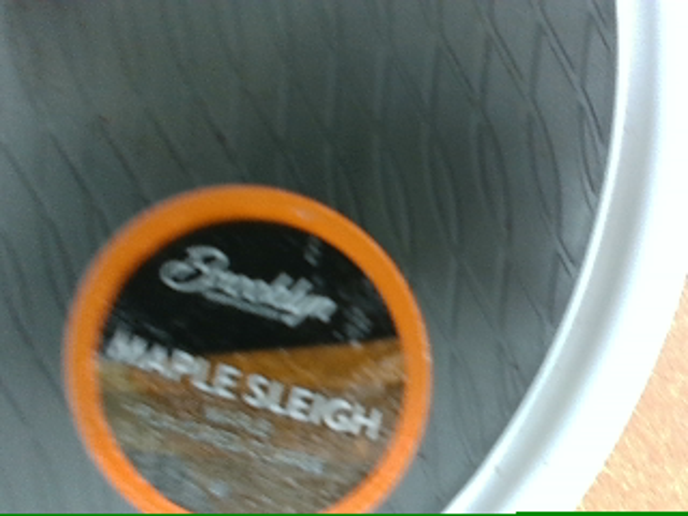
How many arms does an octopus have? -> An octopus has eight arms.
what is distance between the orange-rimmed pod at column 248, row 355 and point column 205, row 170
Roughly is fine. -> 5cm
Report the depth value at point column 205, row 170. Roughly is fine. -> 13cm
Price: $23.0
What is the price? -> $23.0
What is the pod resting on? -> It is resting on a grey surface with a raised wavy pattern and a pale curved rim.
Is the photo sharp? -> No, it's blurry
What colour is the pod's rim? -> Orange
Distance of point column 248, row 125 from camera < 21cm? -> yes
